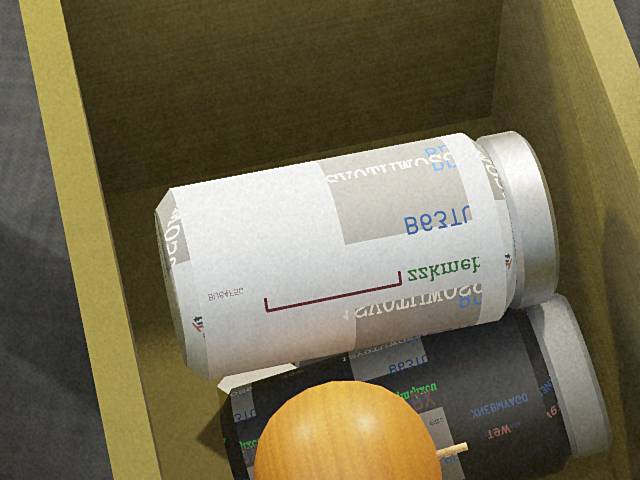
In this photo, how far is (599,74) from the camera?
0.643 meters

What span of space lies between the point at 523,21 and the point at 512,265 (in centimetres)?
14.1

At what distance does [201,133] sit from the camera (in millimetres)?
792

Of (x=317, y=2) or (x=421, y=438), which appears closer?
(x=421, y=438)

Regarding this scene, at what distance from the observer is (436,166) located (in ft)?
2.066

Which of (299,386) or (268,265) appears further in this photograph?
(299,386)

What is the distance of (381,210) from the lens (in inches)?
24.40

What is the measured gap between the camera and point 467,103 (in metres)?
0.821

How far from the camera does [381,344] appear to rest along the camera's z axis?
2.202 ft

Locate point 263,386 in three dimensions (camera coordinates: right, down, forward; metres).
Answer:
(-0.020, 0.051, 0.668)

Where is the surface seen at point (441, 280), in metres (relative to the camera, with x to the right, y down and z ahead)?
(0.040, 0.013, 0.623)

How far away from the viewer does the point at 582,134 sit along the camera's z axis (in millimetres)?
682

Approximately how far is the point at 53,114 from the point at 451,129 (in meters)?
0.243

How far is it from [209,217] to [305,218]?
31 millimetres

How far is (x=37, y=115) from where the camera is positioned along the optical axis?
33.15 inches

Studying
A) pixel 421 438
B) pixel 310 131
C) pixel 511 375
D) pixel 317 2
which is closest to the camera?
pixel 421 438

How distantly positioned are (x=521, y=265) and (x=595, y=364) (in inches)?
4.76
